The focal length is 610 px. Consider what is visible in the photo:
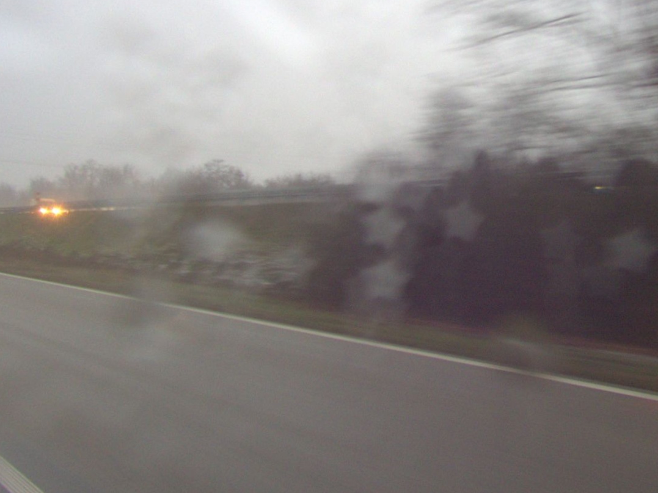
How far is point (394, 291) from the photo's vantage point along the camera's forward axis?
13899 millimetres

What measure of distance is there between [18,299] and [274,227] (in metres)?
17.4

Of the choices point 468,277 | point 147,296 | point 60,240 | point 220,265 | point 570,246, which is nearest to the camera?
point 570,246

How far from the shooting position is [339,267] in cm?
1417

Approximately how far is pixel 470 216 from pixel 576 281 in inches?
126

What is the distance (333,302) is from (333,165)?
11.4ft

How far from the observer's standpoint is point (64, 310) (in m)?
11.1

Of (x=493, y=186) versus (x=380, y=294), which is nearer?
(x=493, y=186)

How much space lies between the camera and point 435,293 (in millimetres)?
12161

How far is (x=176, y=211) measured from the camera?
39.2 meters

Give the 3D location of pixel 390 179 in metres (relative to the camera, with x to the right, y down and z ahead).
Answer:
(1.48, -1.55, 14.34)

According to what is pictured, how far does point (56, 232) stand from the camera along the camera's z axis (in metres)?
50.2

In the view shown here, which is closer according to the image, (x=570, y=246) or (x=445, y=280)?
(x=570, y=246)

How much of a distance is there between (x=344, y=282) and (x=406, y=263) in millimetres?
1667

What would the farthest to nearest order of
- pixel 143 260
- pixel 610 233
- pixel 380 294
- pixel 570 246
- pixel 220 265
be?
1. pixel 143 260
2. pixel 220 265
3. pixel 380 294
4. pixel 570 246
5. pixel 610 233

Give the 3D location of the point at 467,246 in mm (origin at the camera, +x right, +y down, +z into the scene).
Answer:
(2853, 1, 12310)

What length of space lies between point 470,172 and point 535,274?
3316 mm

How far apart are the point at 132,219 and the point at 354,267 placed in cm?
3128

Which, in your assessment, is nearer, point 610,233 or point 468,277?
point 610,233

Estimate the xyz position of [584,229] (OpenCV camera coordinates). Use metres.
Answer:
(4.30, -0.26, 9.77)

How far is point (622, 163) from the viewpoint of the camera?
11.9 meters

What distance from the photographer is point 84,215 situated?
166 feet

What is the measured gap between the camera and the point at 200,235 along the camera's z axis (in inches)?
1312
